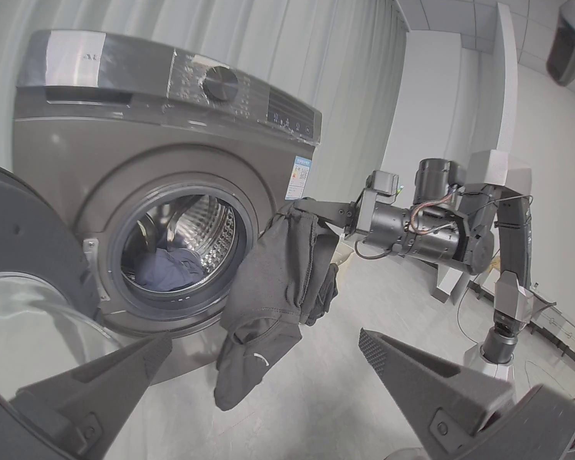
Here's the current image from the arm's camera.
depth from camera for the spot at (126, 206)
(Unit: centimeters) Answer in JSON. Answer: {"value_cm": 25.0}
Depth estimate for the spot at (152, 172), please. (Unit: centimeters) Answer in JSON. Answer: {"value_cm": 26.3}
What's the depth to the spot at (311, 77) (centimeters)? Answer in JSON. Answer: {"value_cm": 104.8}
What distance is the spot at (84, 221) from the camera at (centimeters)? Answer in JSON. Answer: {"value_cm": 20.5}
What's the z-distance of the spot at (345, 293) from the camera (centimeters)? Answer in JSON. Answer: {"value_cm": 125.6}
